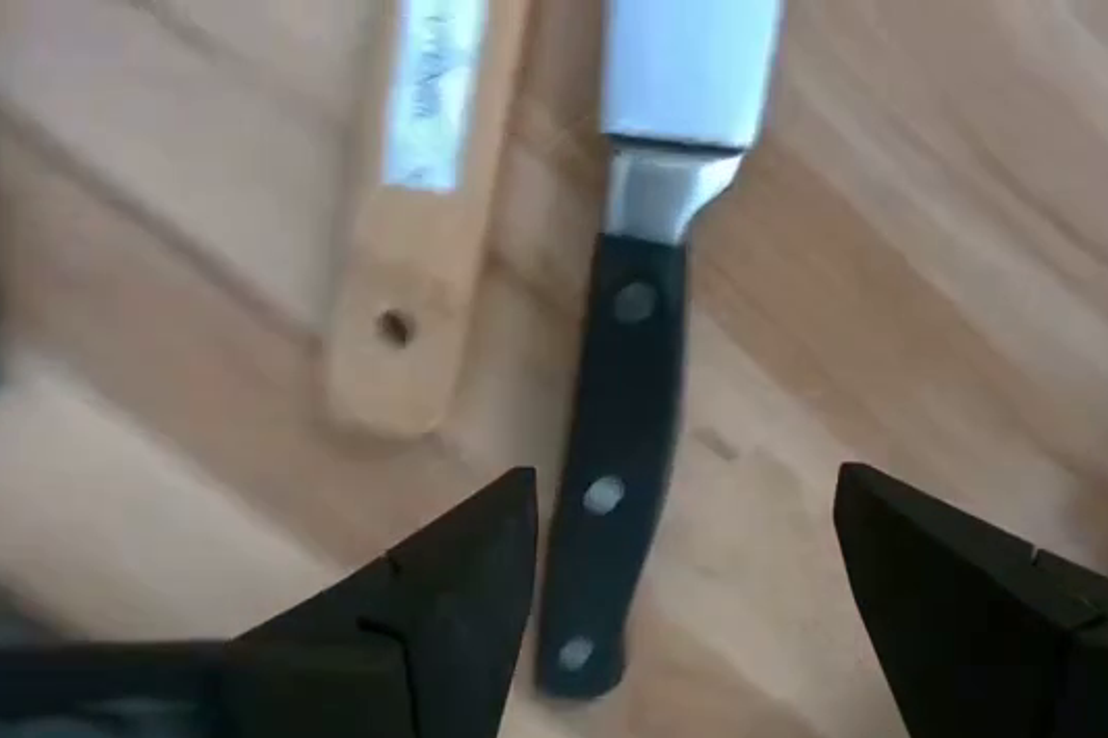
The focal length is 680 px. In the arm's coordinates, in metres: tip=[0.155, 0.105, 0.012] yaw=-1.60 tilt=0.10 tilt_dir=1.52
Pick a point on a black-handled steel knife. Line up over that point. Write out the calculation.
Black-handled steel knife: at (689, 65)
Where the gripper would land: (702, 412)
Error right in the picture ~ -0.004 m
Error up in the picture ~ 0.065 m
Picture right, in the arm's axes = (cos(yaw), sin(yaw)) = (cos(-1.60), sin(-1.60)) = (-0.029, -1.000)
Picture up, in the arm's axes = (-sin(yaw), cos(yaw)) = (1.000, -0.029)
Move = error right * picture right + error up * picture up = -0.004 * (-0.029, -1.000) + 0.065 * (1.000, -0.029) = (0.065, 0.002) m
New position = tip + move = (0.155, 0.105) + (0.065, 0.002) = (0.220, 0.107) m
Distance to move = sqrt(0.065**2 + 0.002**2) = 0.065 m
Lined up already (within 0.02 m)? 0.065 >= 0.02, so no
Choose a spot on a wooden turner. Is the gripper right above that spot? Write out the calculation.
Wooden turner: at (439, 96)
Where the gripper would land: (702, 412)
Error right in the picture ~ -0.047 m
Error up in the picture ~ 0.060 m
Picture right, in the arm's axes = (cos(yaw), sin(yaw)) = (cos(-1.60), sin(-1.60)) = (-0.029, -1.000)
Picture up, in the arm's axes = (-sin(yaw), cos(yaw)) = (1.000, -0.029)
Move = error right * picture right + error up * picture up = -0.047 * (-0.029, -1.000) + 0.060 * (1.000, -0.029) = (0.061, 0.045) m
New position = tip + move = (0.155, 0.105) + (0.061, 0.045) = (0.216, 0.150) m
Distance to move = sqrt(0.061**2 + 0.045**2) = 0.076 m
Lined up (within 0.02 m)? 0.076 >= 0.02, so no
